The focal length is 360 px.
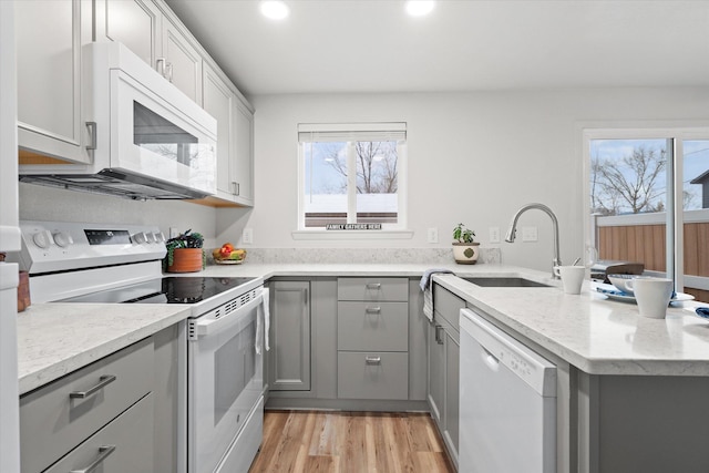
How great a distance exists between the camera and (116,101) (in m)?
1.19

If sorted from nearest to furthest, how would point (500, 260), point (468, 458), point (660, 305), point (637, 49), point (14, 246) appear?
point (14, 246)
point (660, 305)
point (468, 458)
point (637, 49)
point (500, 260)

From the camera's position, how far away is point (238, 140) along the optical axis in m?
2.57

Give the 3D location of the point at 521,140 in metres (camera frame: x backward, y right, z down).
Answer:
(-2.86, 1.31, -0.76)

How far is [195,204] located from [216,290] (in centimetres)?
131

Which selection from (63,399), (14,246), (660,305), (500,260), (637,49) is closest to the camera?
(14,246)

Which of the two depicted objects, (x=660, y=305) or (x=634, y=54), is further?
(x=634, y=54)

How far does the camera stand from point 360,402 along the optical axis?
90.8 inches

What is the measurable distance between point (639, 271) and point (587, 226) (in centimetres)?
53

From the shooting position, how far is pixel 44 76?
3.40 feet

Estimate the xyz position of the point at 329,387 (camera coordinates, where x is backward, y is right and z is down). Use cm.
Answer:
(-230, -16, 95)

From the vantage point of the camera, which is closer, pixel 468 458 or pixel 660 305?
pixel 660 305

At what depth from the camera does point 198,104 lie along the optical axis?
195cm

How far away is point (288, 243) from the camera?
114 inches

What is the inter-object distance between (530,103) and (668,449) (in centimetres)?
272

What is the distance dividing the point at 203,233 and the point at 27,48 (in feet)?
5.96

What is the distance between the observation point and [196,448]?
116 centimetres

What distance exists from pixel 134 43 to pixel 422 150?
2.02 metres

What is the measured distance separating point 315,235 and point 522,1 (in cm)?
196

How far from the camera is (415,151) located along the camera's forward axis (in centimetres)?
287

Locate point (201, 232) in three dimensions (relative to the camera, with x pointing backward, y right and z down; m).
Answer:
(-2.67, -1.13, -0.03)

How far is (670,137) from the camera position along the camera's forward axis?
2850 millimetres

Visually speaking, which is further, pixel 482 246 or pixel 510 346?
pixel 482 246
